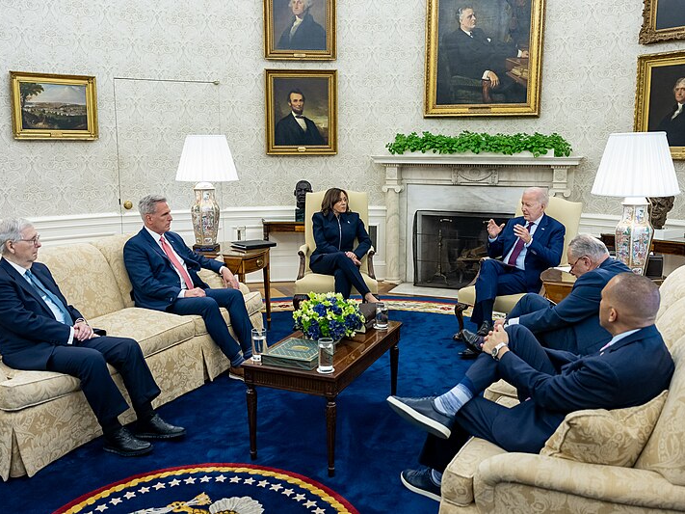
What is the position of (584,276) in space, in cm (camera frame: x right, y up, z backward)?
(129, -10, -342)

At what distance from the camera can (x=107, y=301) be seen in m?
4.58

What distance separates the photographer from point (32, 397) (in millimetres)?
3264

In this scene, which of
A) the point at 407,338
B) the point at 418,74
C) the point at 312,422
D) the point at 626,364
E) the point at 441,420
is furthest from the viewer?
the point at 418,74

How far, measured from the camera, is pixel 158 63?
24.3 feet

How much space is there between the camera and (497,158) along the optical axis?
702 centimetres

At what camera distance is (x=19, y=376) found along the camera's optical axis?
3333 millimetres

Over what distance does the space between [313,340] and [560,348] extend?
54.6 inches

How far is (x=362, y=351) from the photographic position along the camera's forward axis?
12.2 ft

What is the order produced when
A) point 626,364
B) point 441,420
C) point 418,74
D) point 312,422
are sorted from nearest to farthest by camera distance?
point 626,364, point 441,420, point 312,422, point 418,74

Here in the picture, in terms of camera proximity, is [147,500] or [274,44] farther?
[274,44]

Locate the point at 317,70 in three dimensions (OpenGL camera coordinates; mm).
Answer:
(-299, 2221, -7687)

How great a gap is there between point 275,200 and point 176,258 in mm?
3197

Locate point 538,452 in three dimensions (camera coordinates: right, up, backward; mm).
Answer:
(751, -751, -2462)

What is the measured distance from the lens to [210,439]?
370cm

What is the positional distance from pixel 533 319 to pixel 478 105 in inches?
171

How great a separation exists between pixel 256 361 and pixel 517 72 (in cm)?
515

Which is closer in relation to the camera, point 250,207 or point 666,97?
point 666,97

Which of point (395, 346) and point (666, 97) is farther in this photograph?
point (666, 97)

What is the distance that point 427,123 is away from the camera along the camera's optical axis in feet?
25.2

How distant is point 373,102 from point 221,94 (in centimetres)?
182

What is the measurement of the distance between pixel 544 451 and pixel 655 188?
261 centimetres

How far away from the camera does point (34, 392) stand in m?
3.27
